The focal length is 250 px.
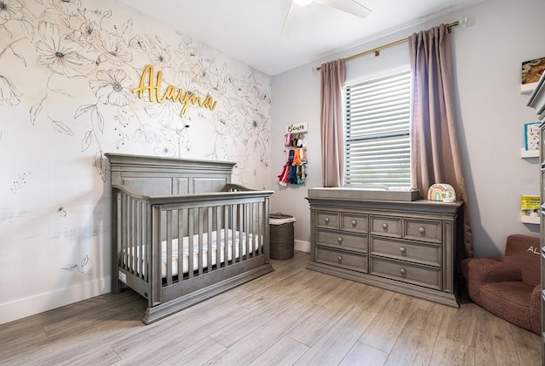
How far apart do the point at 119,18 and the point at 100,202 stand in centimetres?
159

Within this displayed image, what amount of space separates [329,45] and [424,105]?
1.27 metres

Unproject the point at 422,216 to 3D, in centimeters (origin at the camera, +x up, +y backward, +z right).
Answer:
(-27, -203, 121)

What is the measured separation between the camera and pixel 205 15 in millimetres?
2331

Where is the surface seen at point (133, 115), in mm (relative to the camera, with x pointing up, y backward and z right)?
(617, -2276, -1265)

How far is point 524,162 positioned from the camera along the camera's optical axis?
1968 mm

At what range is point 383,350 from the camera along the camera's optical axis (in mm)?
1395

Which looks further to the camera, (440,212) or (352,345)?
(440,212)

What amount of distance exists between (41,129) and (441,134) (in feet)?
10.6

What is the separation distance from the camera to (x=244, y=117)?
332cm

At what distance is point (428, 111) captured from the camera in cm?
233

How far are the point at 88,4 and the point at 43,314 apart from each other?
237cm

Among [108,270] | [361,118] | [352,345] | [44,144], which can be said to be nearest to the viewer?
[352,345]

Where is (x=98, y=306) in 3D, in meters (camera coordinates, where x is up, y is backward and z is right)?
(-0.93, -1.89, -1.31)

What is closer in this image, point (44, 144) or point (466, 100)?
point (44, 144)

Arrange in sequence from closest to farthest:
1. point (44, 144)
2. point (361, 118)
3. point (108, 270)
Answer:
point (44, 144)
point (108, 270)
point (361, 118)

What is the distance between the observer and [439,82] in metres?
2.26

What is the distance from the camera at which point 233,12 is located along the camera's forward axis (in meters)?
2.28

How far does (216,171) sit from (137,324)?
1656 millimetres

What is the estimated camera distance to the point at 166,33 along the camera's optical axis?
248cm

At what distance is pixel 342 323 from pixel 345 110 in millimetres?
2285

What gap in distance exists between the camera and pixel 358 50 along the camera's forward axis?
2837 mm

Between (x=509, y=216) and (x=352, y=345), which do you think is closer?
(x=352, y=345)
